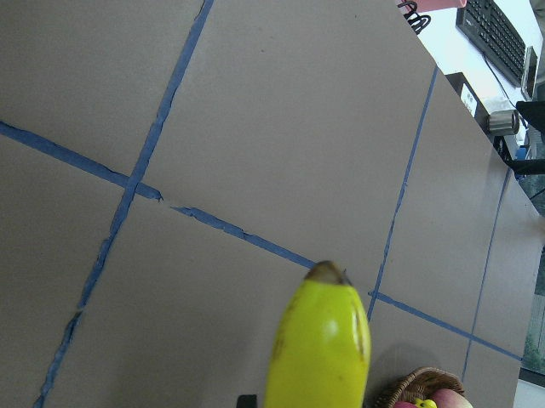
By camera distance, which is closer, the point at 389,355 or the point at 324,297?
the point at 324,297

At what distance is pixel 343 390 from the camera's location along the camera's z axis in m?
0.216

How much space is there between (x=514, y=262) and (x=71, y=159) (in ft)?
3.462

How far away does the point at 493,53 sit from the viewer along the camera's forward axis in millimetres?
1056

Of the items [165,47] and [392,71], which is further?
[392,71]

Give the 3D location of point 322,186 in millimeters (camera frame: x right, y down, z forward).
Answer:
(61, -24, 491)

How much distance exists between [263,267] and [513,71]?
3.653 feet

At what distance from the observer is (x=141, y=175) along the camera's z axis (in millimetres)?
335

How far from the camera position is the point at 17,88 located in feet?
0.893

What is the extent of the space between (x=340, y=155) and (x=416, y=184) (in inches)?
8.04

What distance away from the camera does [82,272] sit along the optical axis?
1.008 ft

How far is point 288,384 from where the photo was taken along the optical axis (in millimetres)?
208

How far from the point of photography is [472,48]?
98.2 cm

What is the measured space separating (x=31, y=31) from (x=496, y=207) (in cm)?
92.6

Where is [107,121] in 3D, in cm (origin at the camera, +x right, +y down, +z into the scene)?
(-13.1, -6.8, 31.4)

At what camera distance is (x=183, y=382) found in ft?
1.228

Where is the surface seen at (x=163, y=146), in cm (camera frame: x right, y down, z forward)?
(-9.6, -5.2, 34.7)

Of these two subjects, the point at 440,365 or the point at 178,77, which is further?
the point at 440,365

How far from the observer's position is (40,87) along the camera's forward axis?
11.08 inches

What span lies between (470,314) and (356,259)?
1.429ft

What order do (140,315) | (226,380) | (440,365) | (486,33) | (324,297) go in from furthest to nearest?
(486,33) > (440,365) > (226,380) > (140,315) > (324,297)

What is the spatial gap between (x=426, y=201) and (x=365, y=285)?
0.204 m

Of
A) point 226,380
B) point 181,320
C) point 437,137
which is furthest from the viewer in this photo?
point 437,137
